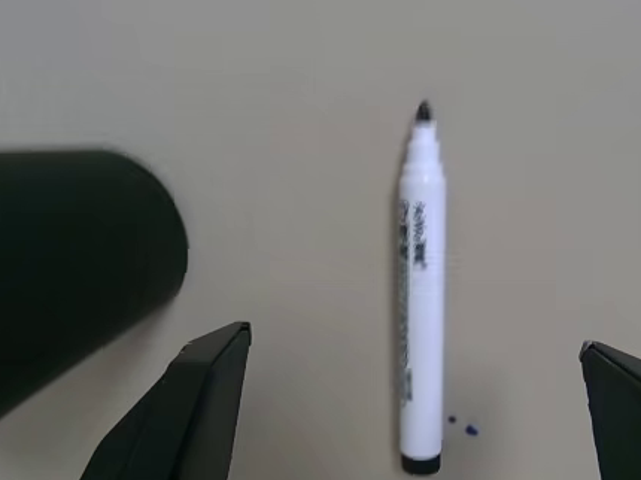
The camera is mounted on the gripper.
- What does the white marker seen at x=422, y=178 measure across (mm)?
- 14 millimeters
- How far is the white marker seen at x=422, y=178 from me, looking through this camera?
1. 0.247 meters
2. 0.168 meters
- 2.
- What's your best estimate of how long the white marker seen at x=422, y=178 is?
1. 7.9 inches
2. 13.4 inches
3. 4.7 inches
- 3.
